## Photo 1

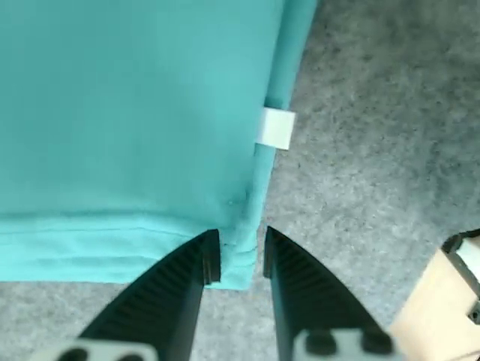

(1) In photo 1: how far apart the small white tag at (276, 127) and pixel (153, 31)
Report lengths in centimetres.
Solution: Around 5.3 cm, point to point.
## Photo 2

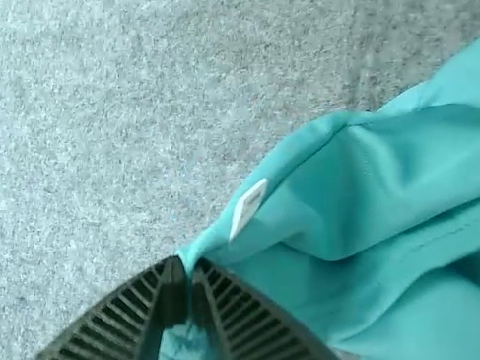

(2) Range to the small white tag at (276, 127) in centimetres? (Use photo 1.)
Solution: Somewhere near 12.5 cm.
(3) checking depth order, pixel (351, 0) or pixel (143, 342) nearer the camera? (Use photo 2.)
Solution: Closer: pixel (143, 342)
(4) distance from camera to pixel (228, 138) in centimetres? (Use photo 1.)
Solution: It's roughly 12.6 cm from the lens.
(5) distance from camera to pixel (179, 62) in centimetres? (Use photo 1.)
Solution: About 11.6 cm from the camera.
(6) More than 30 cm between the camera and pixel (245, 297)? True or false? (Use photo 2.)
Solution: False
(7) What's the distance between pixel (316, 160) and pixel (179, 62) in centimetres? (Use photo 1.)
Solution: Just about 6.5 cm.
